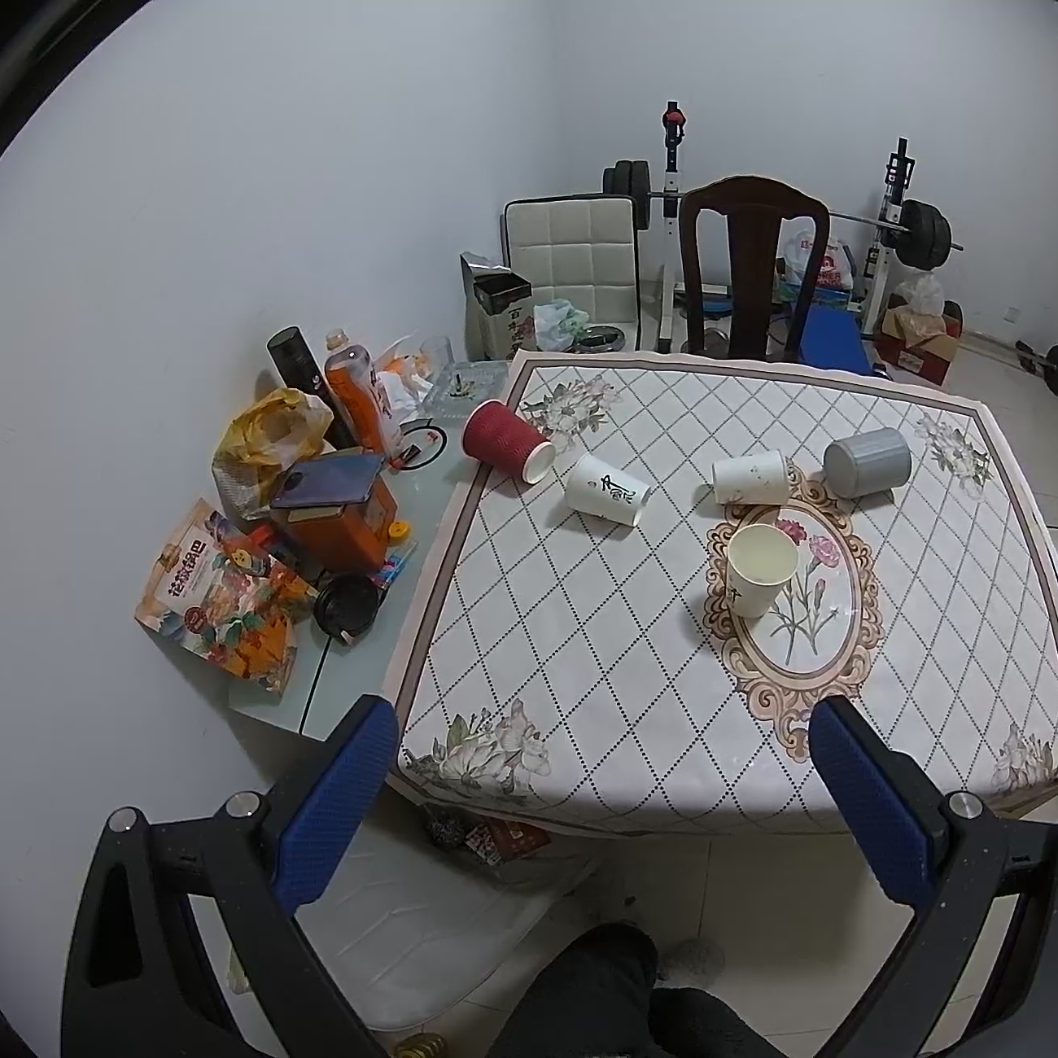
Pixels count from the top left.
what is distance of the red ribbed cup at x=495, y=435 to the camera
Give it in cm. 62.0 cm
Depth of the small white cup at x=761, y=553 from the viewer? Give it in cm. 47.3 cm
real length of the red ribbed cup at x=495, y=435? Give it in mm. 127 mm
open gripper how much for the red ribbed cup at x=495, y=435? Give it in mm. 73 mm
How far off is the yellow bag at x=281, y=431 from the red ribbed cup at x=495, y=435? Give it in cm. 28.7 cm
